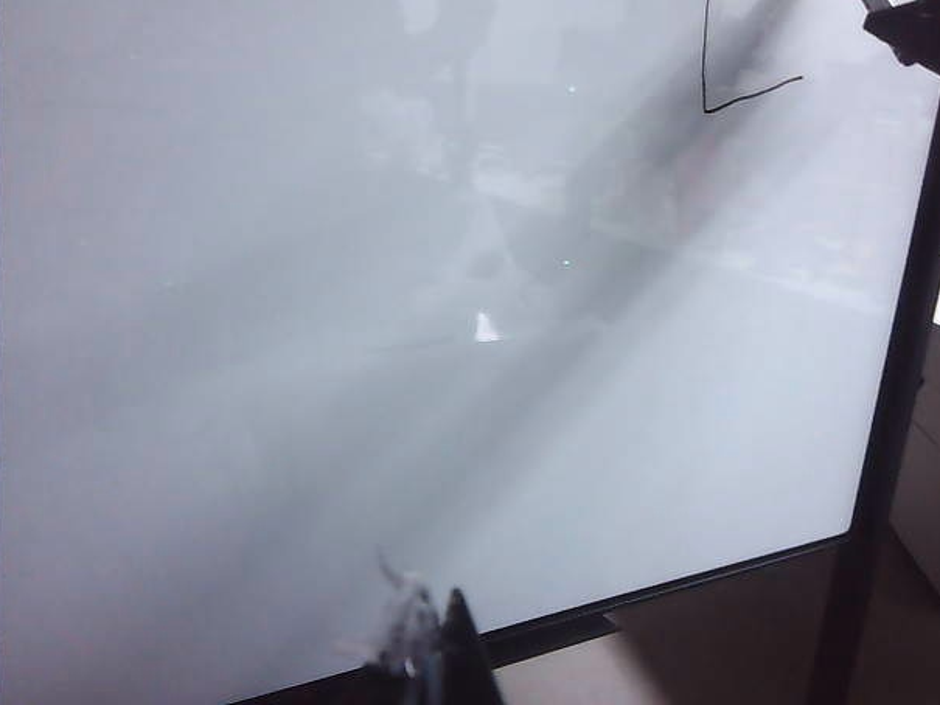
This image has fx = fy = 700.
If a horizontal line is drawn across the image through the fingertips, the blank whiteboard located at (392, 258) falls above it.
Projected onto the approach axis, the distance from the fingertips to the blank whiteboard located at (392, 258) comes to 38.0 centimetres.
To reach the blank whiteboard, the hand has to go left.
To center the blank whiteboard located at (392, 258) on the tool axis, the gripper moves 7.1 centimetres left and 10.8 centimetres down.
